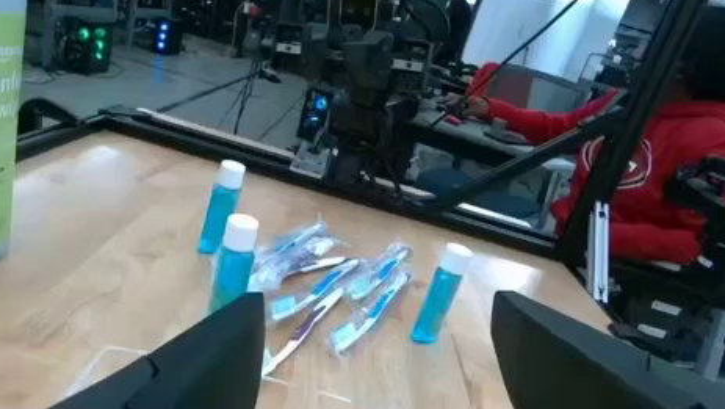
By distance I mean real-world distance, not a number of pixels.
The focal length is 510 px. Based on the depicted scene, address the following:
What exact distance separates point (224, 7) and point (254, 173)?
4.989 metres

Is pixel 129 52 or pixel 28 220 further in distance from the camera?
pixel 129 52

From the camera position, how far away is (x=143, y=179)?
607 mm

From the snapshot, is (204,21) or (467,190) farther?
(204,21)

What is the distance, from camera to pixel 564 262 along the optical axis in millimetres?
791

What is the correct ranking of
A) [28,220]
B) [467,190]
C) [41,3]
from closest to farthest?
[28,220], [467,190], [41,3]

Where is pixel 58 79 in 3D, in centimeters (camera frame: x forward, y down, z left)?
(381.3, -97.7, 236.8)

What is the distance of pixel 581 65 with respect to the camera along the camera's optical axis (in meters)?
4.799

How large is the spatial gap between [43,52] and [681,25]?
4.827 m

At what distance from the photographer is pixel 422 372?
0.417 meters

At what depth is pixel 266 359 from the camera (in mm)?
369

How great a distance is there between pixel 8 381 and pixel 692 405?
0.336 m

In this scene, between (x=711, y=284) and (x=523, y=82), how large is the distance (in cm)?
216.0

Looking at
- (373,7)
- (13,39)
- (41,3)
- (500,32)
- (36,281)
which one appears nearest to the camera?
(13,39)

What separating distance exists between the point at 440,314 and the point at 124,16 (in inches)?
212.47

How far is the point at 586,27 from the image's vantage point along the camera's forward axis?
4729mm

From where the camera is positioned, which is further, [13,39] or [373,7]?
[373,7]

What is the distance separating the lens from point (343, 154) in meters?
0.768

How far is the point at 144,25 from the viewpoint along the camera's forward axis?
5.119 metres

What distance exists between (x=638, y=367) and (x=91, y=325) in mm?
360

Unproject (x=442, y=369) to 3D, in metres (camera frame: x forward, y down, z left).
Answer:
(0.429, 0.139, -0.067)

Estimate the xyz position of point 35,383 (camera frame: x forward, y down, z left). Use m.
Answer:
(0.282, 0.105, 0.193)

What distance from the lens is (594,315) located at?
25.38 inches
